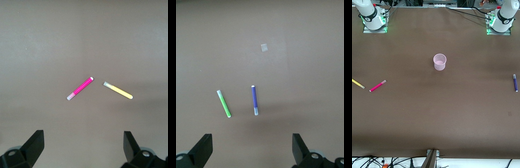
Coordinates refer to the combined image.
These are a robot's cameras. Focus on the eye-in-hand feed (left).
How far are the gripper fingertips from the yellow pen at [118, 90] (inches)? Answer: ~16 inches.
